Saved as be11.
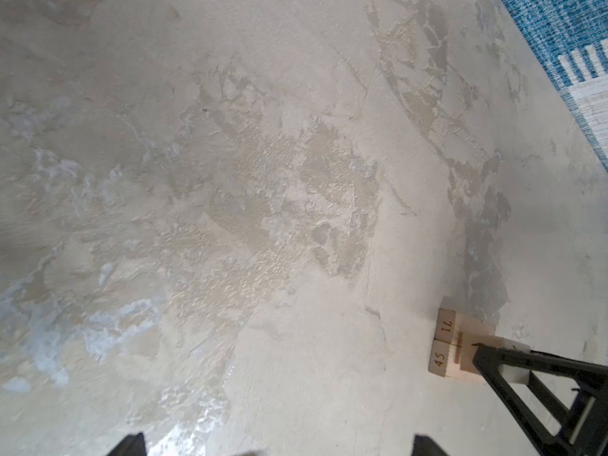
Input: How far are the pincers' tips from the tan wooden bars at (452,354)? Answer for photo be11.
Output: 22.2 cm
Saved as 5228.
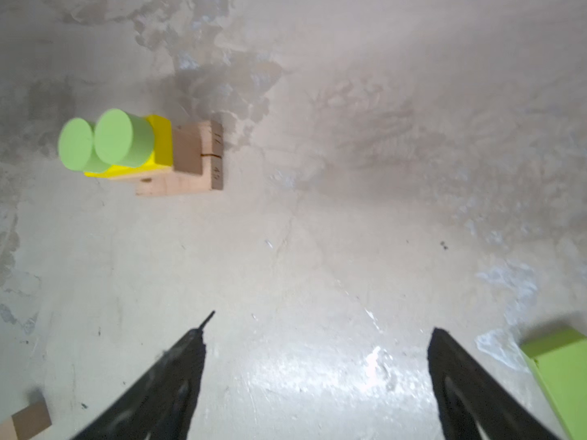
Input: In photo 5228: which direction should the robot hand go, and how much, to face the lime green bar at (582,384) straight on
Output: 13.8 cm to the right / 5.8 cm down
